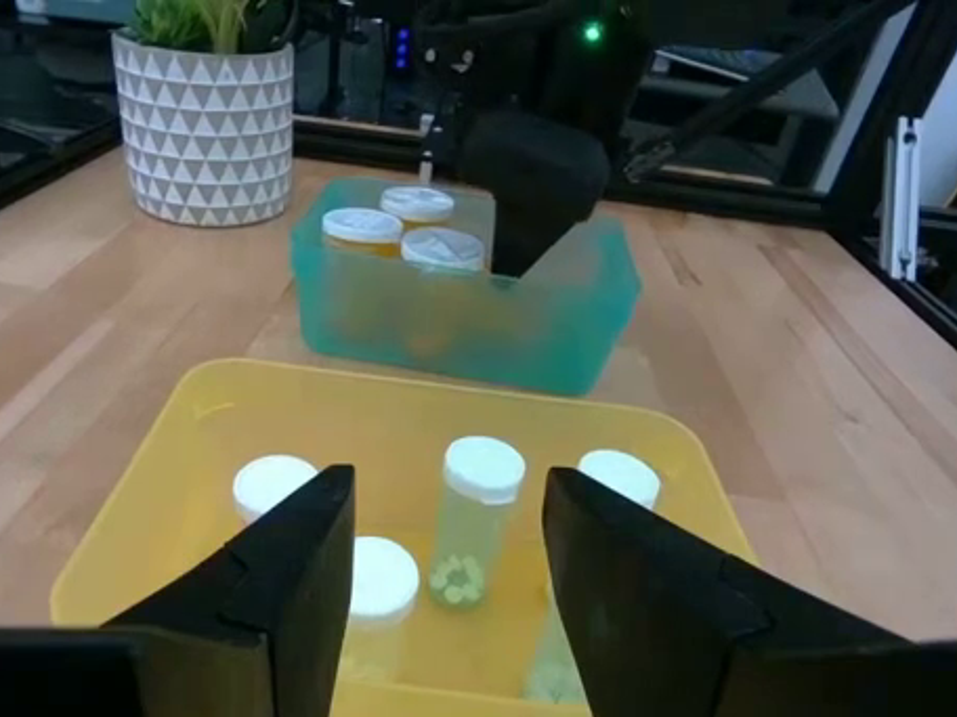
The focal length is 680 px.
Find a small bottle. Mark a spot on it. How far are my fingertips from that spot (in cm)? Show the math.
Where the fingertips would meet: pixel (452, 504), depth ≈ 11.0 cm
Small bottle: pixel (483, 464), depth ≈ 22.6 cm
Forward = object depth − fingertip depth = 22.6 − 11.0 = 11.6 cm
Right of the fingertips ≈ 2.1 cm
Down from the fingertips ≈ 0.7 cm
Distance = √(forward² + right² + down²) = √(11.6² + 2.1² + 0.7²) = 11.8 cm
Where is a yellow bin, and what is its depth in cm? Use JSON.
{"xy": [250, 409], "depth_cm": 26.3}
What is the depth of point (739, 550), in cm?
20.5
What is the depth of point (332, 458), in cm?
27.2
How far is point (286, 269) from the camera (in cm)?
48.6
